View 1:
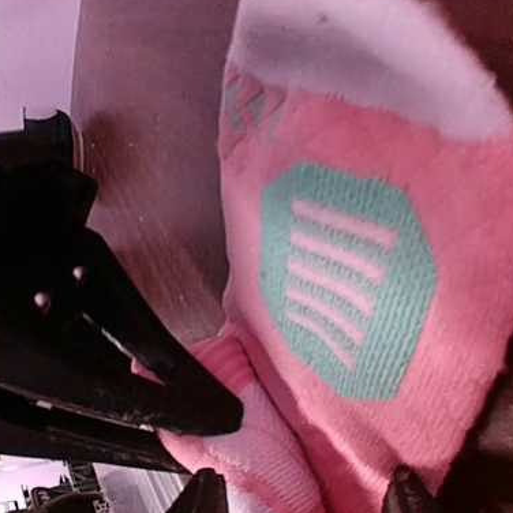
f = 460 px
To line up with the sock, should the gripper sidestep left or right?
right
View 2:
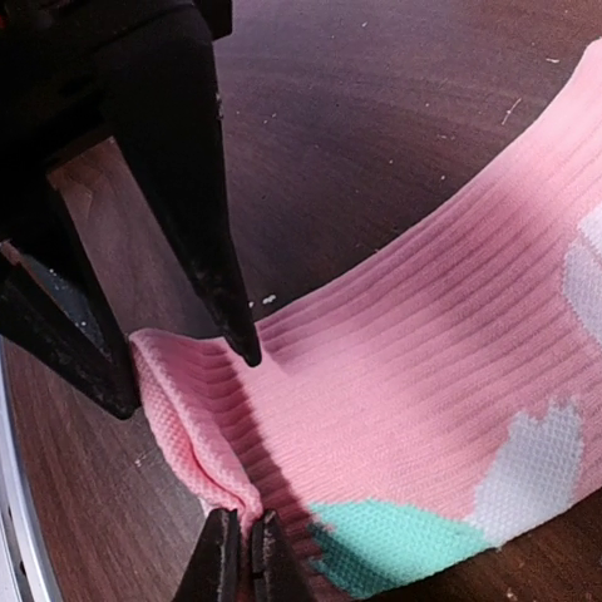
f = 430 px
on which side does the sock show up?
right
